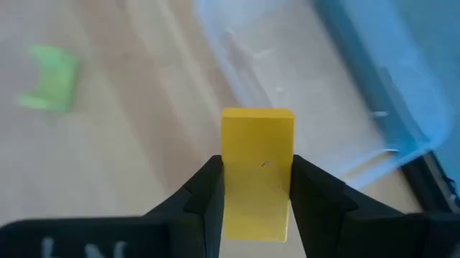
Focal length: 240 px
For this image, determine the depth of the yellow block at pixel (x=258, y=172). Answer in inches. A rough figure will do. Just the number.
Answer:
4
